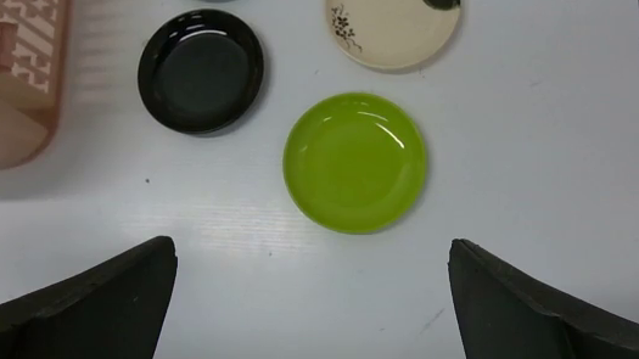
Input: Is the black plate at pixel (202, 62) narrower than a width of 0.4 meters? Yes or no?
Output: yes
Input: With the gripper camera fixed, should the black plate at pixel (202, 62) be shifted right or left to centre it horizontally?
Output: right
